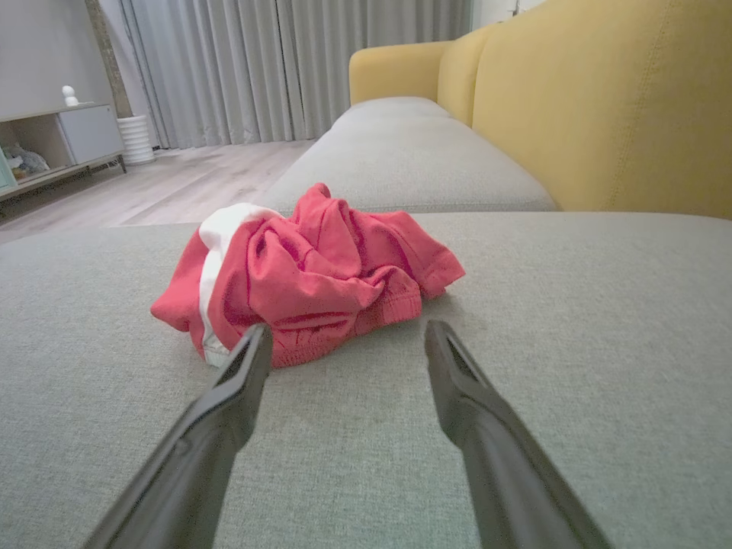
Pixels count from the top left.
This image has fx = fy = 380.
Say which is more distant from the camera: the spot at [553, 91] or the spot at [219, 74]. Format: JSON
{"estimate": "spot at [219, 74]"}
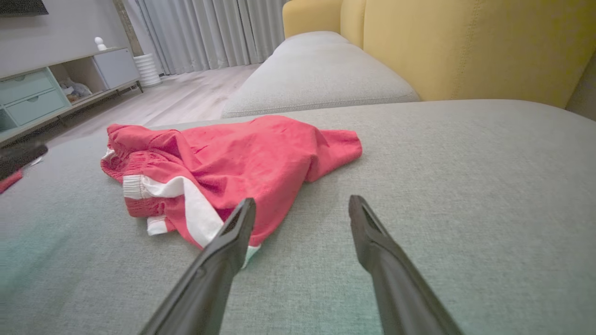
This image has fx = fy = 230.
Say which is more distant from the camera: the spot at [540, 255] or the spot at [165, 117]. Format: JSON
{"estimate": "spot at [165, 117]"}
